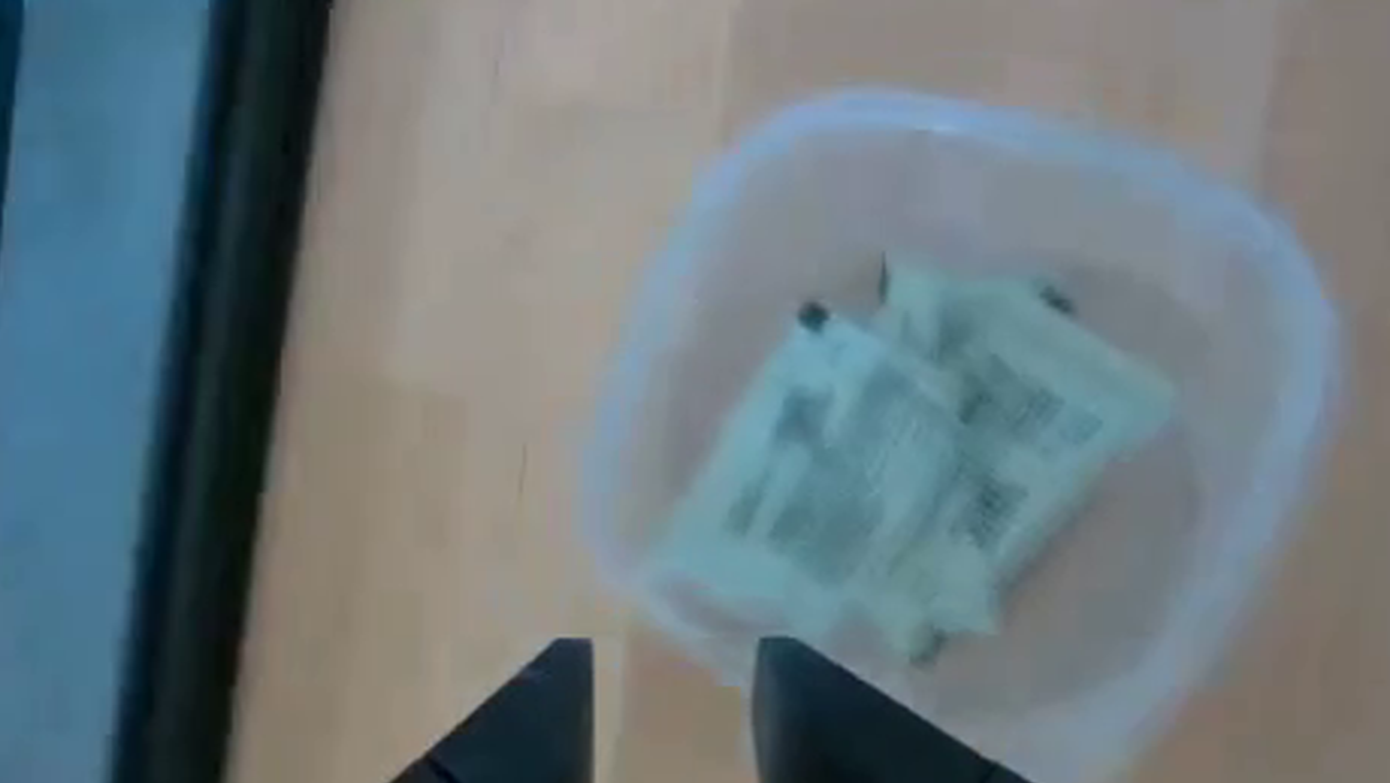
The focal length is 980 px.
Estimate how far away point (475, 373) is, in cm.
21.5
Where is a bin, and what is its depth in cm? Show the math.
Pixel: (968, 442)
Edges: (634, 316), (1284, 525)
Size in the image = √((1284 − 634)² + (525 − 316)²) = 683 px
Physical size ≈ 12.0 cm
Depth = focal length × physical size ÷ size in the image = 980 × 12.0 ÷ 683 = 17.2 cm
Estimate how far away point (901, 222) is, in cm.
18.2
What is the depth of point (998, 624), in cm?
17.6
